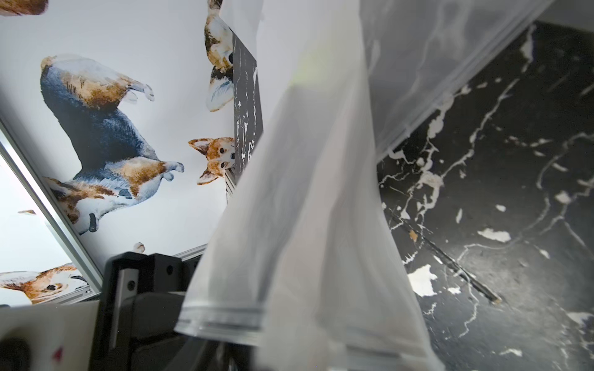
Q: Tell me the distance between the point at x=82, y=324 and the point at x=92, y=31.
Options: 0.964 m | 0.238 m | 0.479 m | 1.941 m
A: 0.479 m
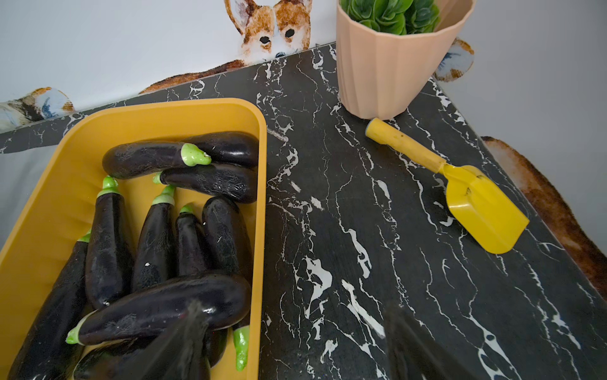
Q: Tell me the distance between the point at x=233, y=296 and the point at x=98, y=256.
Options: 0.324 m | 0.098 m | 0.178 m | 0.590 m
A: 0.178 m
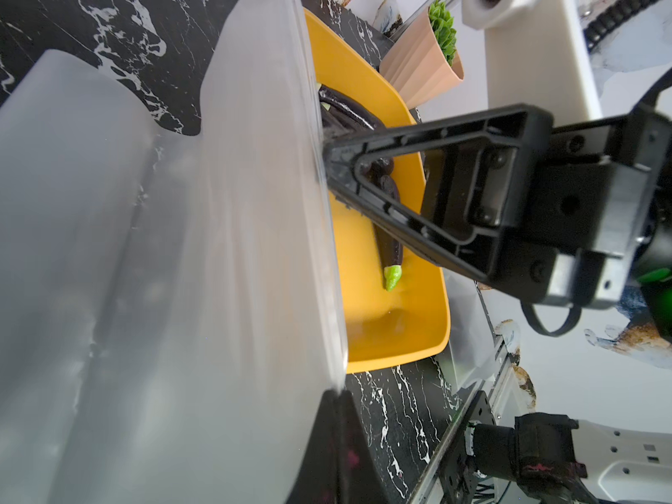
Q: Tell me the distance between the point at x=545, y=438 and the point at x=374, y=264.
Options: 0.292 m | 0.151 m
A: 0.292 m
